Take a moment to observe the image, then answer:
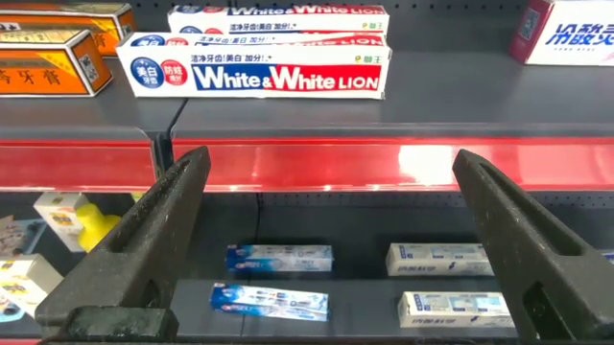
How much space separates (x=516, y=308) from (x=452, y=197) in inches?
27.10

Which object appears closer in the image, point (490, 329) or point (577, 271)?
point (577, 271)

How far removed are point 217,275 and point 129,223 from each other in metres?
0.568

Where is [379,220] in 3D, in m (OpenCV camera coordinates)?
(0.162, 0.100, 0.698)

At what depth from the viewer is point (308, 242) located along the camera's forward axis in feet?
2.160

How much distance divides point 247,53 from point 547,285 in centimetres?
22.9

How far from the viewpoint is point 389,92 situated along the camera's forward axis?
0.274 metres

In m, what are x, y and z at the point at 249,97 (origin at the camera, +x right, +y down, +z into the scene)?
(-0.047, -0.066, 0.264)

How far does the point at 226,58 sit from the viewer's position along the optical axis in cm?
24.4

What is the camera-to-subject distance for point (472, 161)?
0.115 m

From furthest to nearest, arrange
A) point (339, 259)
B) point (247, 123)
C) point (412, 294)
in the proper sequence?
point (339, 259), point (412, 294), point (247, 123)

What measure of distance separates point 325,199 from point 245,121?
0.492 metres

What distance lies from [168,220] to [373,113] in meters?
0.192

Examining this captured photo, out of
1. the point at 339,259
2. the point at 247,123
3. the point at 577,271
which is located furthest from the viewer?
the point at 339,259

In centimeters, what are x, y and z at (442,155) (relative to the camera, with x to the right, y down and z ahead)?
(10.3, -1.5, 23.7)

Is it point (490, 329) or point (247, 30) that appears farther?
point (490, 329)

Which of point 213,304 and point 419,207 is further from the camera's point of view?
point 419,207

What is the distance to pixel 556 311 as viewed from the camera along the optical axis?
7.4 cm

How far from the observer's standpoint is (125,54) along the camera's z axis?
24.5cm

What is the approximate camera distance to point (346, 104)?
0.841ft

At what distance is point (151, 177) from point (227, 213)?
476 mm

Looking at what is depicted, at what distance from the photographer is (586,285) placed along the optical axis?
7.0 cm

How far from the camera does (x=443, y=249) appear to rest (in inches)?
23.71
